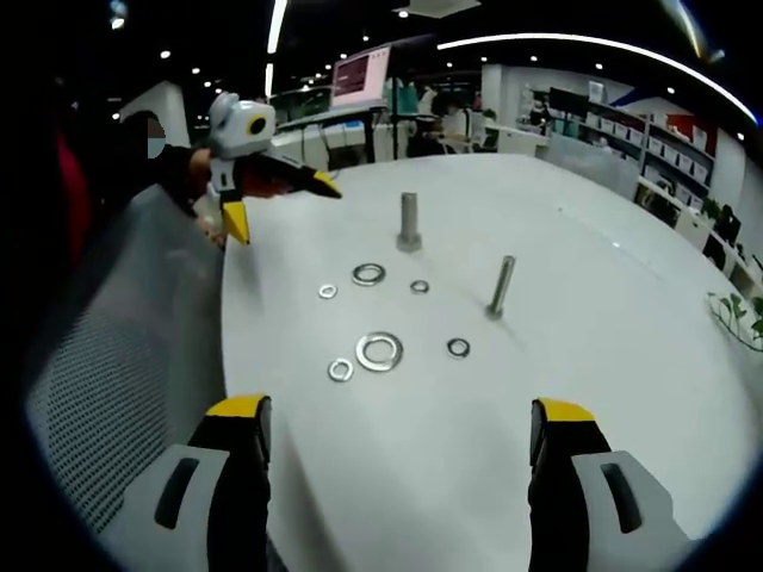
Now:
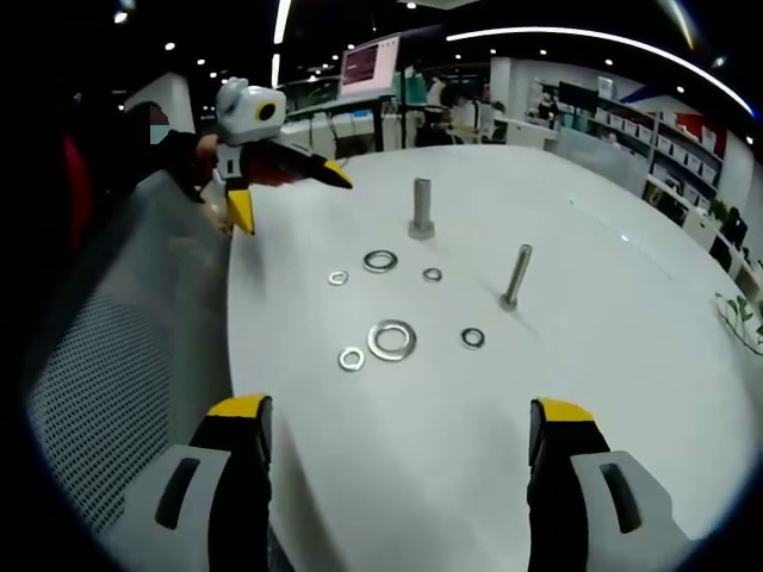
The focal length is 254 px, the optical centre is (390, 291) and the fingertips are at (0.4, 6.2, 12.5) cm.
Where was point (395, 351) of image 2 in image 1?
[382, 362]
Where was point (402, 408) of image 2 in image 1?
[390, 416]
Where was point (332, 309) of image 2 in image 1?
[321, 321]
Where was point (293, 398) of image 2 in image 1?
[289, 404]
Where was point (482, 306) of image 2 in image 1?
[467, 317]
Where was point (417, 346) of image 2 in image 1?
[404, 356]
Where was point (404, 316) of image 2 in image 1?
[392, 328]
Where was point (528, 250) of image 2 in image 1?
[511, 261]
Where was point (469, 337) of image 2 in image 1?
[454, 347]
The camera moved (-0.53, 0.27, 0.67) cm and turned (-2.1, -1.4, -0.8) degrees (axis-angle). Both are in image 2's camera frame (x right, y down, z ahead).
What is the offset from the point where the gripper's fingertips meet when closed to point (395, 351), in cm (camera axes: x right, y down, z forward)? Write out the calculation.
Same point in image 1: (382, 362)
Lens distortion: small
Without the rotation = (382, 362) rotated by (2.1, 1.4, 0.8) degrees = (387, 352)
Shift in x = 387 - 395 = -8 px, too small to triangulate
Estimated depth ≈ 17.8 cm
Right of the camera = (x - centre x) * depth / focal length = (395 - 390) * 17.8 / 254 = 0.4 cm
Down from the camera = (y - centre y) * depth / focal length = (351 - 291) * 17.8 / 254 = 4.2 cm
From the fingertips = (right, down, depth) - fingertips = (0.4, 4.2, 17.8) - (0.4, 6.2, 12.5) = (0.0, -2.0, 5.3) cm
Would closing now pinch that exact spot? no
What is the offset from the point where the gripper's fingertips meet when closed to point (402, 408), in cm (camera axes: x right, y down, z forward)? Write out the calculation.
Same point in image 1: (390, 416)
Lens distortion: small
Without the rotation = (390, 416) rotated by (2.1, 1.4, 0.8) degrees = (395, 405)
Shift in x = 395 - 402 = -7 px, too small to triangulate
Estimated depth ≈ 14.6 cm
Right of the camera ≈ 0.7 cm
Down from the camera ≈ 7.3 cm
From the fingertips = (right, down, depth) - fingertips = (0.7, 7.3, 14.6) - (0.4, 6.2, 12.5) = (0.3, 1.1, 2.1) cm
Would closing now pinch that exact spot? no
